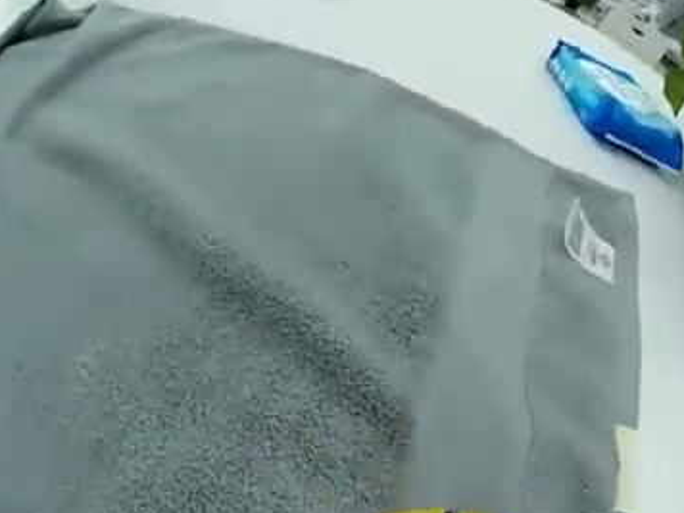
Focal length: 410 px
What's the depth of the point at [342, 48] in this frame? Measure in cm.
Answer: Around 27.4 centimeters.
Tell me how far into the scene the point at [417, 312] sits, measured from the camera. Measure in cm.
Answer: Around 14.5 centimeters.
Depth estimate for the point at [168, 293], please. Measure in cm.
Answer: Around 13.1 centimeters.
Work out how far the point at [327, 269] is from the camera's viewpoint. Measure in cm.
Answer: Around 14.8 centimeters.
Report the depth value at the point at [467, 415]. Measure in cm.
Answer: Around 12.0 centimeters.
